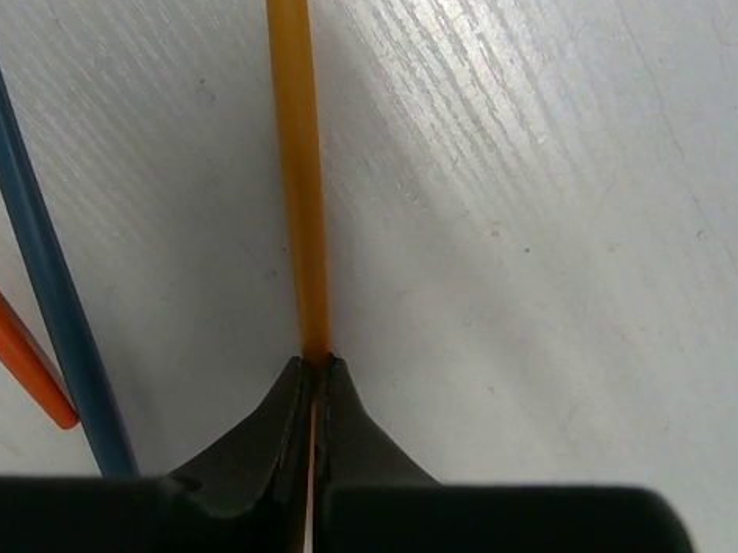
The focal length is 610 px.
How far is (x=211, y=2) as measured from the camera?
0.12 metres

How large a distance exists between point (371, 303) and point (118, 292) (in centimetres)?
5.8

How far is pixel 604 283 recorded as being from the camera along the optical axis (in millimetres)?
147

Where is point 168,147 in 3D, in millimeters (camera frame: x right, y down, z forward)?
(-42, -27, 128)

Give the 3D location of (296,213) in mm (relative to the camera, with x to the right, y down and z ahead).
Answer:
(-16, -14, 134)

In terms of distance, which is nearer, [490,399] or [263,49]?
[263,49]

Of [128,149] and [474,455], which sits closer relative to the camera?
[128,149]

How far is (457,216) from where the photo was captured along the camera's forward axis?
5.44 inches

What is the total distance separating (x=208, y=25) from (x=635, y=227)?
0.336 ft

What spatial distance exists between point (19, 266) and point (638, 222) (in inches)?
5.55

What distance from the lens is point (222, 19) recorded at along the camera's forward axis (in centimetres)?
12.1

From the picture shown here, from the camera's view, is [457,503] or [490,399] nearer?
[457,503]

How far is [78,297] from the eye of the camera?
0.14 meters

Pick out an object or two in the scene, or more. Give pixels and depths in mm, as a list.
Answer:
- slender amber utensil (297, 153): 130 mm
- dark blue utensil (19, 183): 125 mm

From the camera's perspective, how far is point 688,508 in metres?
0.17

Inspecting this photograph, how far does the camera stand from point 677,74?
0.431 feet

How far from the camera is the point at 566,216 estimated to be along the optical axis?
140 millimetres

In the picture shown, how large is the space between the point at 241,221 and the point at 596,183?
0.08m
